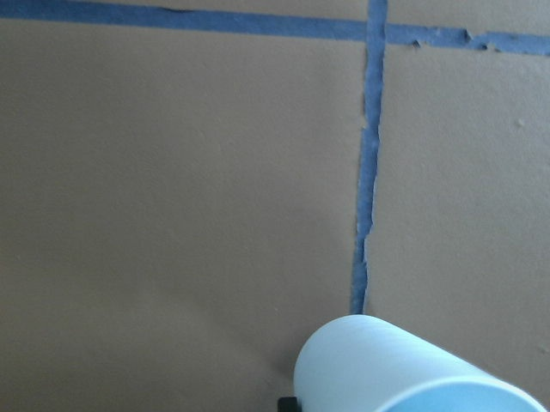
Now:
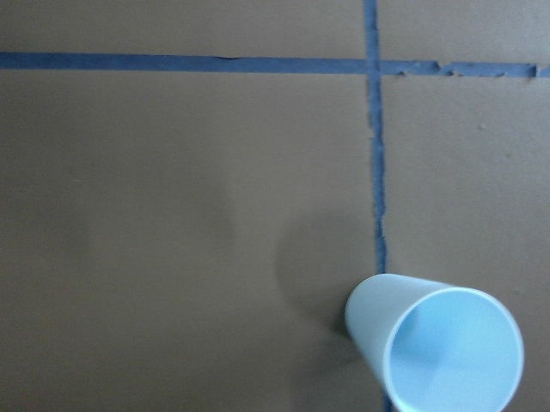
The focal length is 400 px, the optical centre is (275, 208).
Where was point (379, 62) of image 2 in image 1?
[385, 26]
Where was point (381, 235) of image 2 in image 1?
[366, 258]
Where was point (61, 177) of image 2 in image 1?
out of view
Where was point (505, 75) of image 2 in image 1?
out of view
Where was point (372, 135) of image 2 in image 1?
[365, 125]
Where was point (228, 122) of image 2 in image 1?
[170, 94]
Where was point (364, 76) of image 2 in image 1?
[363, 45]
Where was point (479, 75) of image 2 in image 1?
[524, 53]
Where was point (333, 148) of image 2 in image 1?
[310, 138]
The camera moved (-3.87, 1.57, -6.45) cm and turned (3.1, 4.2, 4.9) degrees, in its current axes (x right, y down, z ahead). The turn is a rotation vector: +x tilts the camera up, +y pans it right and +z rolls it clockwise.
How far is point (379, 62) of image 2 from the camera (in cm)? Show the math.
In image 1: (385, 26)
Lens distortion: small
With the camera's turn undone = (385, 26) rotated by (-3.1, -4.2, -4.9) degrees = (338, 47)
Parallax in x = 338 − 379 = -41 px
Pixels from centre = 338 − 275 = 63 px
Depth = (focal length × move right − pixels from centre × move ahead) / parallax = (400 × (-3.87) − 63 × (-6.45)) / (-41) = (-1548 − (-406.35)) / (-41) = -1141.65 / (-41) = 27.8 cm
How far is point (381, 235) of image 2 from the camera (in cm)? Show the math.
In image 1: (366, 258)
Lens distortion: small
With the camera's turn undone = (366, 258) rotated by (-3.1, -4.2, -4.9) degrees = (341, 273)
Parallax in x = 341 − 381 = -40 px
Pixels from centre = 341 − 275 = 66 px
Depth = (focal length × move right − pixels from centre × move ahead) / parallax = (400 × (-3.87) − 66 × (-6.45)) / (-40) = (-1548 − (-425.7)) / (-40) = -1122.3 / (-40) = 28.1 cm
